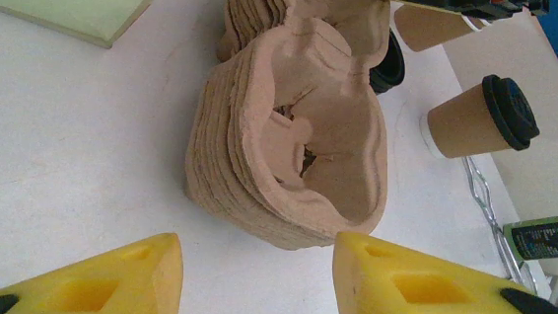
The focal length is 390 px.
| width (the cup @ x=488, y=118) (inches) | 2.8 |
| the black lid @ x=508, y=104 depth (from camera) (inches) | 15.8 |
| depth at the cup @ x=488, y=118 (inches) | 16.1 |
| Euclidean distance the black lid @ x=508, y=104 to the cup @ x=488, y=118 (inches) | 0.9 |
